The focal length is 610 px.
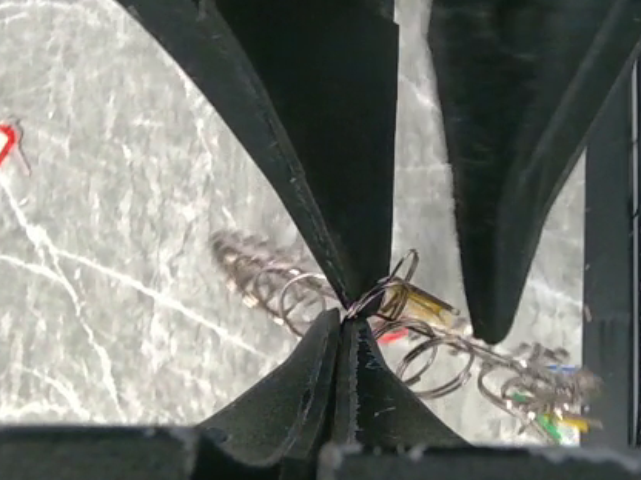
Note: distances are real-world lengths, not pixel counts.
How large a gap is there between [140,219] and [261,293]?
120 mm

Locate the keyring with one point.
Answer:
(441, 354)

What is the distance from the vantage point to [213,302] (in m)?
0.462

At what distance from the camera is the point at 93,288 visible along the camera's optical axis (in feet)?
1.619

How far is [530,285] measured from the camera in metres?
0.398

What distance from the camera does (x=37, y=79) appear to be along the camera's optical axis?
1.780 ft

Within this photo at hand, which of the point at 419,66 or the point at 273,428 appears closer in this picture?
the point at 273,428

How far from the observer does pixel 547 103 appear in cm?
8.3

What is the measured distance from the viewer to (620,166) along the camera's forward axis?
1.300 feet

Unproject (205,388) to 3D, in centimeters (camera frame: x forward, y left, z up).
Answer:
(45.2, 8.5, -11.1)

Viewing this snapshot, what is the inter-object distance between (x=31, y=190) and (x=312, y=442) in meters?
0.517

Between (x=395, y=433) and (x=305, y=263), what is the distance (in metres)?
0.370

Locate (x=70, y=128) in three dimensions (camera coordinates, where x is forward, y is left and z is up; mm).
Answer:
(524, 209, 93)

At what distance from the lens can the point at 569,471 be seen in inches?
1.23

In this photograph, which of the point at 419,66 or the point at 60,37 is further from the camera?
the point at 60,37

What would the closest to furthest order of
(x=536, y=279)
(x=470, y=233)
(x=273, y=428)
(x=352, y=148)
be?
(x=273, y=428), (x=470, y=233), (x=352, y=148), (x=536, y=279)

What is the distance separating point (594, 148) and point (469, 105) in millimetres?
359

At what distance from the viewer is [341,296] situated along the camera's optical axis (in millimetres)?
138
